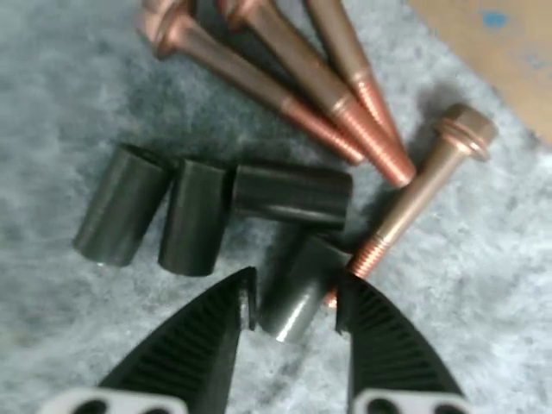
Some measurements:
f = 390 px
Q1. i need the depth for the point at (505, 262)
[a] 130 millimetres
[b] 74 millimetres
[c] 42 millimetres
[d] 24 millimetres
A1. a

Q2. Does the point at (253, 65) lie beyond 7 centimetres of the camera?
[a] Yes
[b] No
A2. a

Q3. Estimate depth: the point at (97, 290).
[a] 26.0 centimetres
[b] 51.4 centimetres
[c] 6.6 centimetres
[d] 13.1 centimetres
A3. d

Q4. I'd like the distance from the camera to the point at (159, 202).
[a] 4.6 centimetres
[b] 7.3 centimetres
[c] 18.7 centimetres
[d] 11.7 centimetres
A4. d

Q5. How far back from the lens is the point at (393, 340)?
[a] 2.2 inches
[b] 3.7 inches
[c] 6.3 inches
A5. b

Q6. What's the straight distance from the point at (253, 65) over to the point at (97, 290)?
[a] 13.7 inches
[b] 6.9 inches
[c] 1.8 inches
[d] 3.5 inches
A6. d

